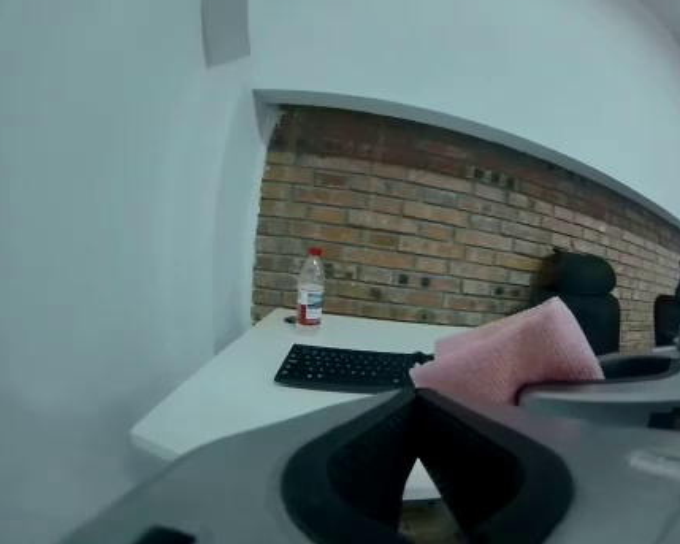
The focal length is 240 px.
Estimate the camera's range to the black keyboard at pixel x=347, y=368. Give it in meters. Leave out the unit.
0.434

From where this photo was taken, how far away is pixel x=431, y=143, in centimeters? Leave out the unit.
72.1

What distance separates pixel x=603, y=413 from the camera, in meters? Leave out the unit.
0.052

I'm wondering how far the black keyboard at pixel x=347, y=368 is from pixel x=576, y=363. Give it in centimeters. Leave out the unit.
39.4

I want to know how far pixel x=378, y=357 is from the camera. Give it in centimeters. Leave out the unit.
47.7

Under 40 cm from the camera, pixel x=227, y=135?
No

